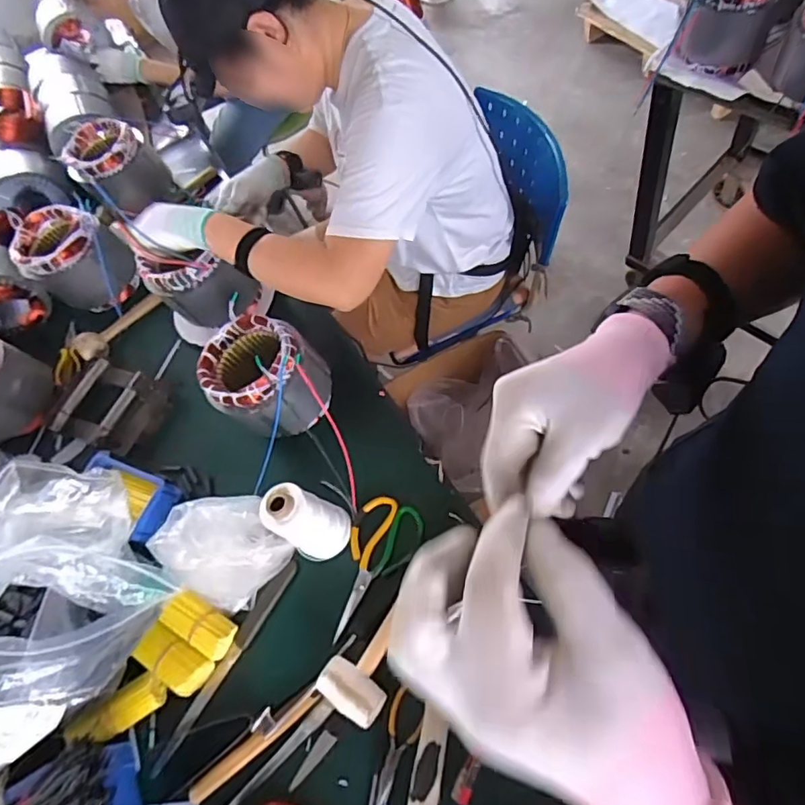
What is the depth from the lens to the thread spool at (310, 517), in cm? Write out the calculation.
Edge pixels: (260, 500), (348, 545)
Actual size across the line of sight ≈ 12.9 cm
Size in pixels = √((348 − 260)² + (545 − 500)²) = 99 px
Focal length ≈ 530 px
Depth = focal length × actual size / size in pixels = 530 × 12.9 / 99 = 69.1 cm
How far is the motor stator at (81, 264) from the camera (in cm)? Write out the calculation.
Edge pixels: (20, 220), (130, 296)
Actual size across the line of sight ≈ 25.9 cm
Size in pixels = √((130 − 20)² + (296 − 220)²) = 134 px
Depth = focal length × actual size / size in pixels = 530 × 25.9 / 134 = 102.4 cm
